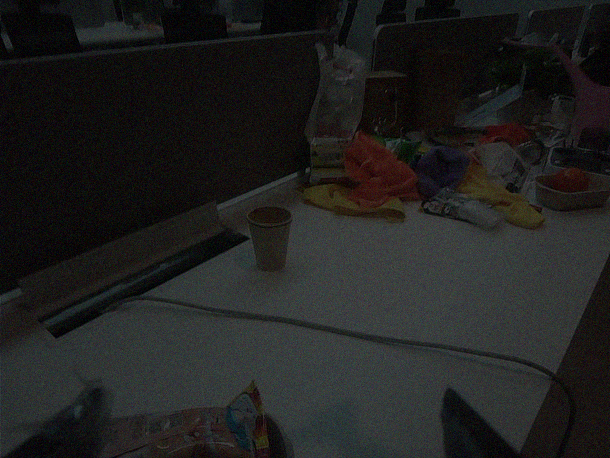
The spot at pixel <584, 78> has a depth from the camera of 128.5 centimeters.
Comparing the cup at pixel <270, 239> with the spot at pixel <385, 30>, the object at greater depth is the spot at pixel <385, 30>.
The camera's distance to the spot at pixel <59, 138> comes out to 64.1 centimeters.
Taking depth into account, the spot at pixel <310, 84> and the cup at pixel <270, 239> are 46.9 centimeters apart.
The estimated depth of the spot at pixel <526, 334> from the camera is 64.0 centimeters.
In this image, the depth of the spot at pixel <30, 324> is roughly 64.0 centimeters.
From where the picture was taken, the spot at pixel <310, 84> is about 102.3 centimeters away.
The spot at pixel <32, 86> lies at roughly 59.1 centimeters from the camera.
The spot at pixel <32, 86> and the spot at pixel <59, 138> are 8.0 centimeters apart.
